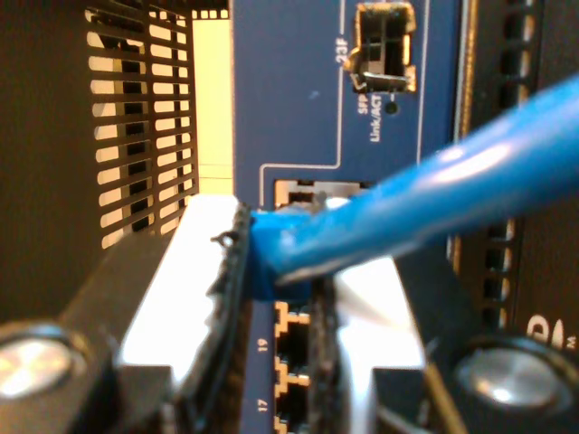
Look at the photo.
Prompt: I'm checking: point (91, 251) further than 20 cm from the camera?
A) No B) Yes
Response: B

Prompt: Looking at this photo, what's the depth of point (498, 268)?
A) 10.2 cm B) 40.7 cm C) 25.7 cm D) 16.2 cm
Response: A

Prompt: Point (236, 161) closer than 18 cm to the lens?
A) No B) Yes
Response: B

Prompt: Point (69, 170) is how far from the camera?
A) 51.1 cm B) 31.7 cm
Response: B

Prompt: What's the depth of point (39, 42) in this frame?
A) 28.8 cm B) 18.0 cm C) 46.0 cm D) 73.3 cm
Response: A

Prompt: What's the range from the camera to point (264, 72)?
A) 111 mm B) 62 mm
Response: A

